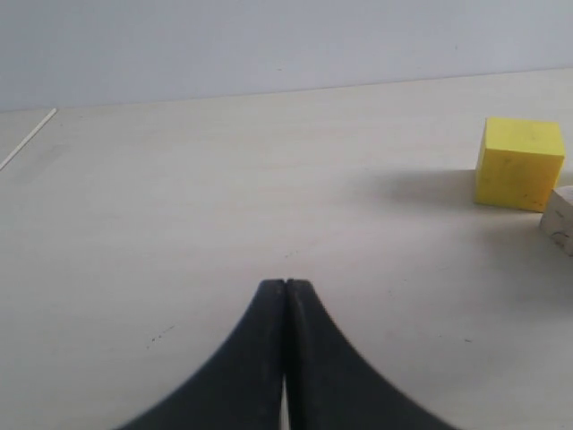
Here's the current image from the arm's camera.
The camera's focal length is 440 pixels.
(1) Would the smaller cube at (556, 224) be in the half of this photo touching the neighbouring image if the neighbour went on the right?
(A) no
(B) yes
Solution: B
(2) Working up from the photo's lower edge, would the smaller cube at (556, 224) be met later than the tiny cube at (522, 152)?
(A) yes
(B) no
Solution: B
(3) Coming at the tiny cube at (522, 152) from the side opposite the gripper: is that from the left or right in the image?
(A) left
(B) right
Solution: B
